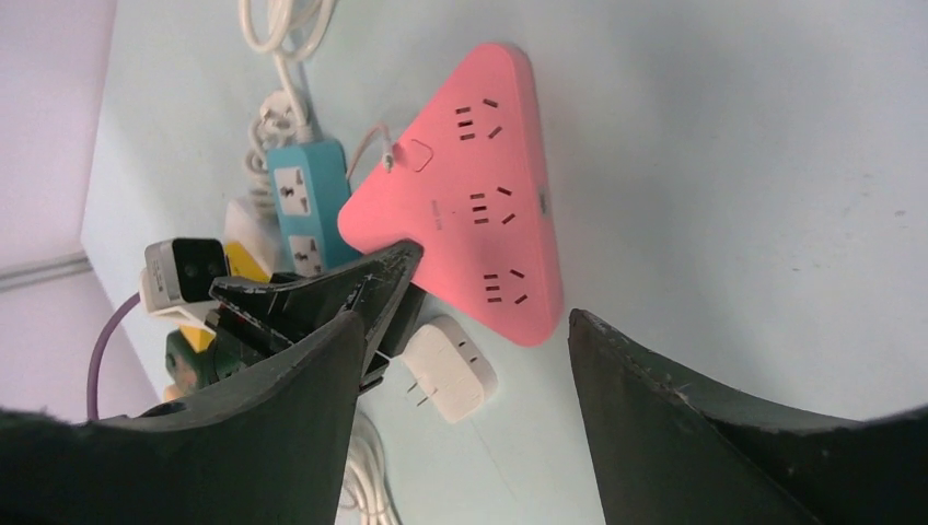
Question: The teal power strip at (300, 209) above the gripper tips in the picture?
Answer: yes

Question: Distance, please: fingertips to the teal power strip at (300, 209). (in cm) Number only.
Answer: 23

